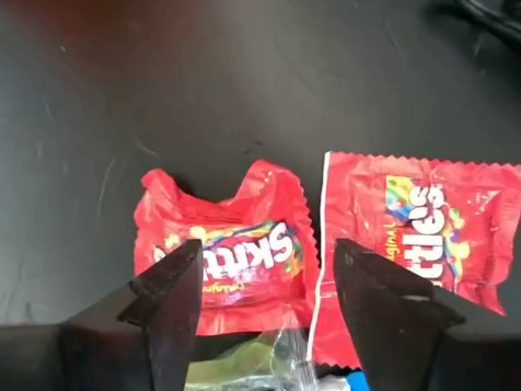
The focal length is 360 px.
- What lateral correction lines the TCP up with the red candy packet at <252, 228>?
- 0.5 centimeters to the left.
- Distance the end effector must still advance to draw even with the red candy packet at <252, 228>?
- 2.8 centimeters along the approach axis.
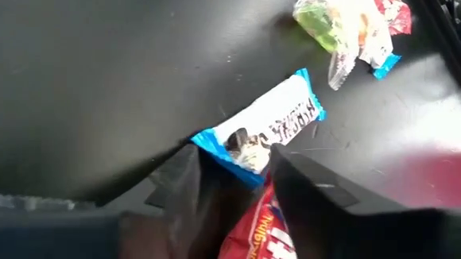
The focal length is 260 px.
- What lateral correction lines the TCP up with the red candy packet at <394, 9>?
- 14.5 centimeters to the right.
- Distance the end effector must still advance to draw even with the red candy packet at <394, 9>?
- 13.4 centimeters along the approach axis.
